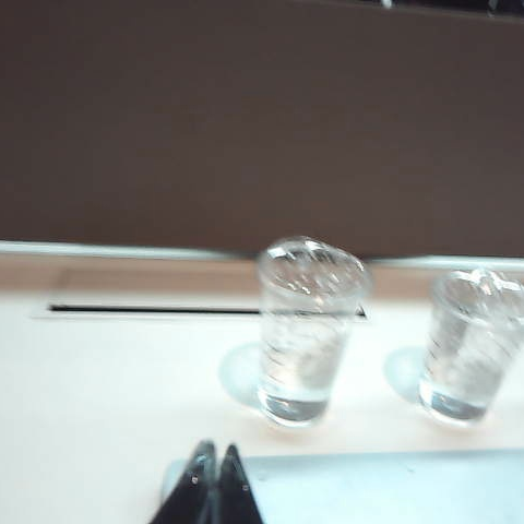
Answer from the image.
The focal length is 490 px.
- In this image, is the coffee cup at [308, 326] less than 10 centimetres from the tips of the fingers? True or false?
- False.
